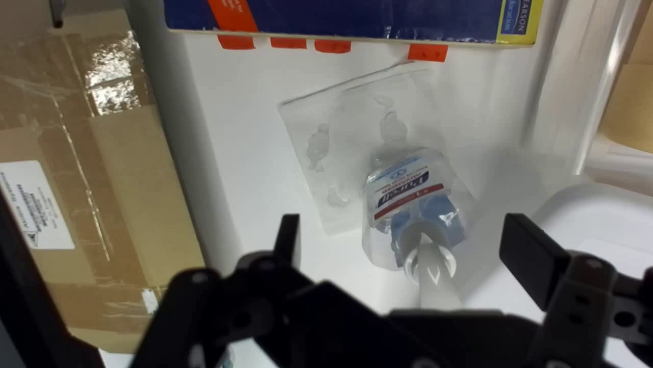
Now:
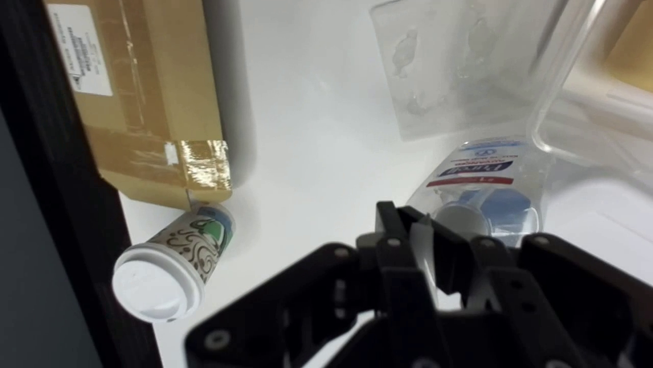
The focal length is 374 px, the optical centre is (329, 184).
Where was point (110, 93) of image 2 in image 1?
[72, 245]
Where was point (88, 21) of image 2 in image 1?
[39, 175]
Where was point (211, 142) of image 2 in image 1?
hidden
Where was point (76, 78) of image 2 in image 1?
[32, 236]
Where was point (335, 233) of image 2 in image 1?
hidden
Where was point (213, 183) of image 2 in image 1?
hidden
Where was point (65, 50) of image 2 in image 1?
[16, 207]
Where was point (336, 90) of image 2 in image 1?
[323, 193]
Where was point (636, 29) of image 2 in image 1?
[630, 96]
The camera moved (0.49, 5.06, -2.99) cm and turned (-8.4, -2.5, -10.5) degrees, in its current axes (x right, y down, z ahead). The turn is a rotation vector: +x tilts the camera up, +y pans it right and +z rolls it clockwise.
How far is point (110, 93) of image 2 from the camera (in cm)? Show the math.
In image 1: (72, 245)
Lens distortion: small
Corrected for the turn = (72, 245) rotated by (8.4, 2.5, 10.5) degrees = (95, 144)
Parallax in y = 144 - 93 = 51 px
Pixels from centre = 144 - 184 = -40 px
Depth = (focal length × move down - pixels from centre × move ahead) / parallax = (374 × 5.06 - (-40) × (-2.99)) / 51 = (1892.44 - 119.6) / 51 = 1772.84 / 51 = 34.8 cm
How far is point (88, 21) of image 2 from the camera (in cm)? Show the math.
In image 1: (39, 175)
Lens distortion: small
Corrected for the turn = (39, 175) rotated by (8.4, 2.5, 10.5) degrees = (69, 70)
Parallax in y = 70 - 21 = 49 px
Pixels from centre = 70 - 184 = -114 px
Depth = (focal length × move down - pixels from centre × move ahead) / parallax = (374 × 5.06 - (-114) × (-2.99)) / 49 = (1892.44 - 340.86) / 49 = 1551.58 / 49 = 31.7 cm
